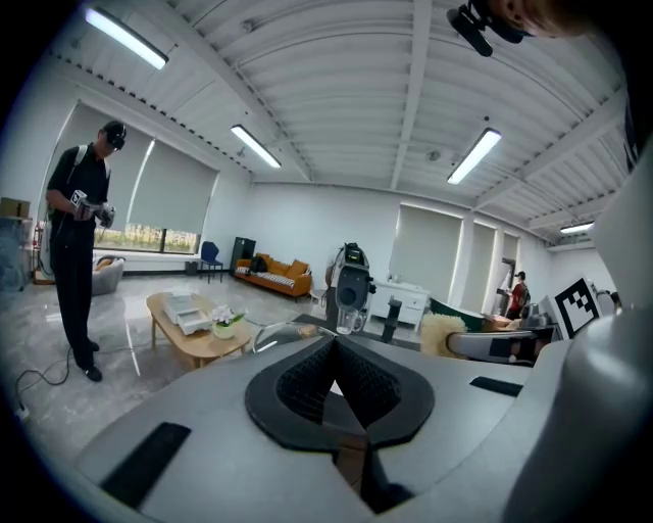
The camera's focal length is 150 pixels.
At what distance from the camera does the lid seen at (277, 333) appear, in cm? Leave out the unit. 49
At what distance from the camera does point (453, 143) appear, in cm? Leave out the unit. 148
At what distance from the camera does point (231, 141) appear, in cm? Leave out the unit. 235
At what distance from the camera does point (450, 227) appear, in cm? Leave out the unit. 295
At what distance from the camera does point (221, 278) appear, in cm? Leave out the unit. 304
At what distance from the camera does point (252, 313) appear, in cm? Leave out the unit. 207
